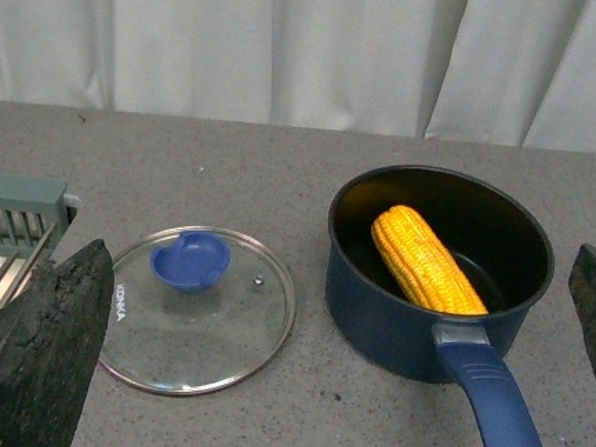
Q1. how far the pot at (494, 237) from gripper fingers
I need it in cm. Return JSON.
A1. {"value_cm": 41.4}

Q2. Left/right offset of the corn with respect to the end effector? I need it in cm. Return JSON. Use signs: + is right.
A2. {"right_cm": 9.9}

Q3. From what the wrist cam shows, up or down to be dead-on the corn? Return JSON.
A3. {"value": "down"}

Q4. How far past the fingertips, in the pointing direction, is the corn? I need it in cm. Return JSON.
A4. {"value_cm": 23.0}

